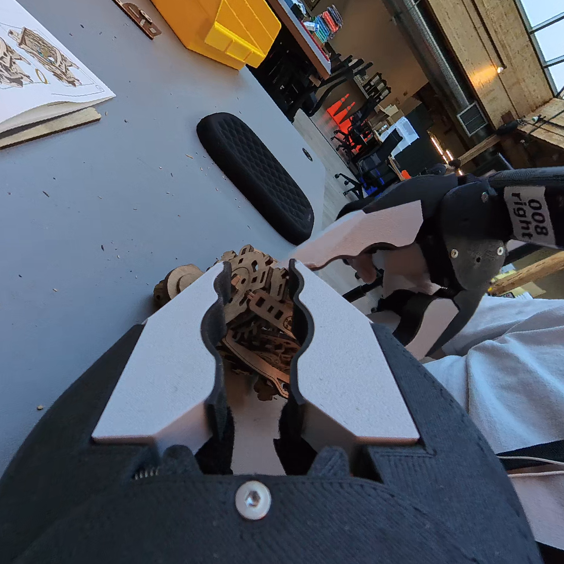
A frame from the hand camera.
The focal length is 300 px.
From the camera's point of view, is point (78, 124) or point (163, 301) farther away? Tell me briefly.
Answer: Point (78, 124) is further.
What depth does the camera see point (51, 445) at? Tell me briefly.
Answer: Its depth is about 58 mm.
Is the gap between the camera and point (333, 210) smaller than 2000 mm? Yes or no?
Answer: No
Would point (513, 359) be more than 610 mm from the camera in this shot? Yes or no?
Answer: No
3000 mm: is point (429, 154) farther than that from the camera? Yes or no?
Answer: Yes
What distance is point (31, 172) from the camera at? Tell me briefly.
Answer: It's about 153 mm away.
